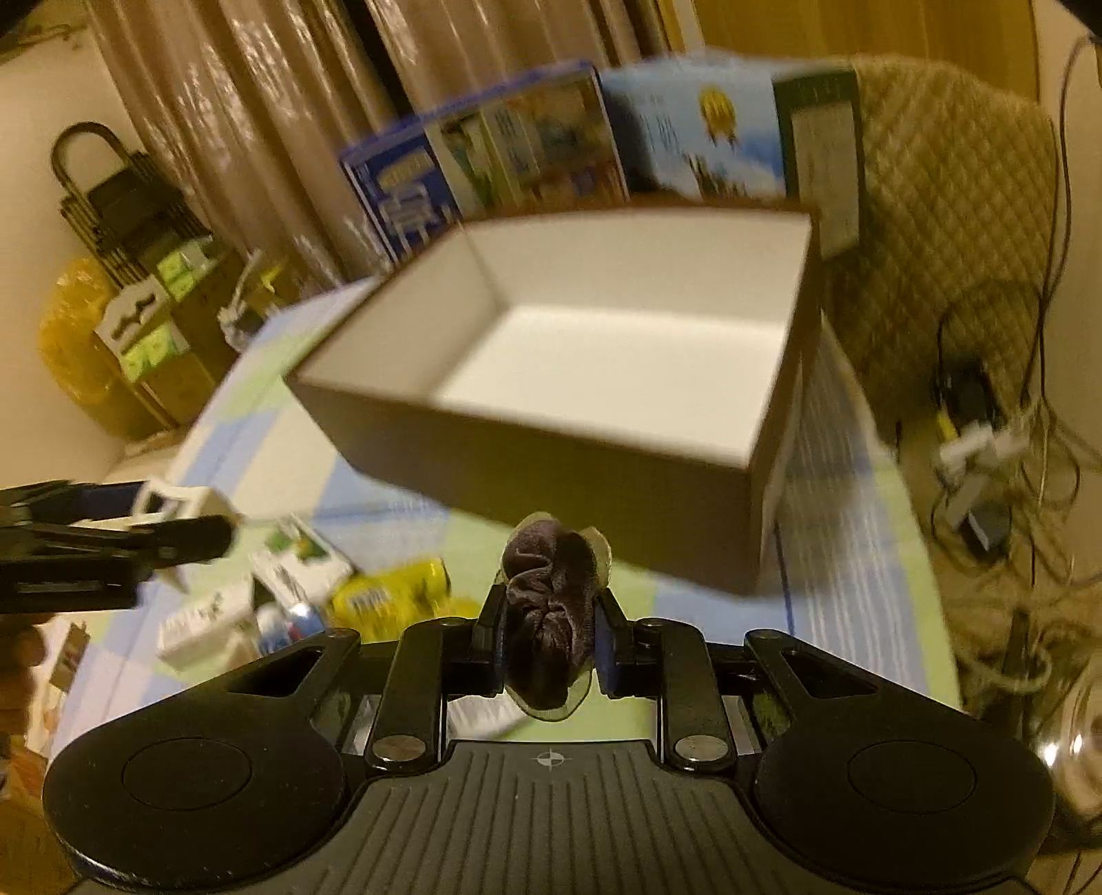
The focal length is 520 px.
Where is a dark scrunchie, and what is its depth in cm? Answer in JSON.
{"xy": [549, 564], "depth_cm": 13.4}
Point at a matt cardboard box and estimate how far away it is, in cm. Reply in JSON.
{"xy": [606, 367], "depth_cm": 42.4}
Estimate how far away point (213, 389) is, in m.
1.181
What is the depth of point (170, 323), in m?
1.021
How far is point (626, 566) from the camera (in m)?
0.301
